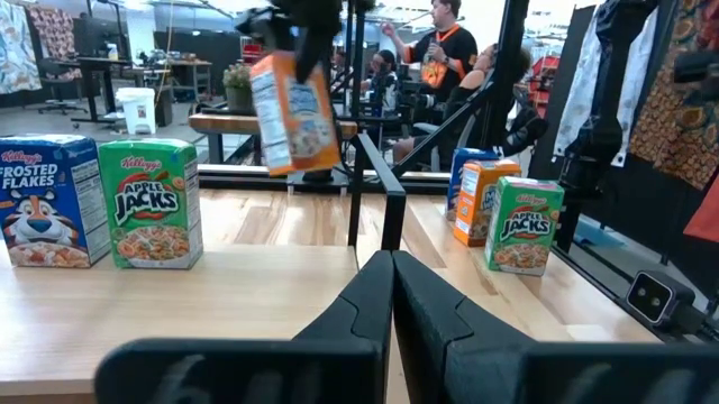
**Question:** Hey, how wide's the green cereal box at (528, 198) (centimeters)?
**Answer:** It's about 8.0 cm across.

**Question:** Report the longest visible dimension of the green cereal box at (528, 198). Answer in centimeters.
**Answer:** 12.5 cm, roughly.

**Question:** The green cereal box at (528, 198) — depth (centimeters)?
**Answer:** The green cereal box at (528, 198) sits about 45.1 cm away.

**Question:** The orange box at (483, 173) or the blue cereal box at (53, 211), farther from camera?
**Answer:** The orange box is farther.

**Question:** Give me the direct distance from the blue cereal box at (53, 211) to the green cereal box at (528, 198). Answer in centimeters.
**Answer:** approx 50.4 cm

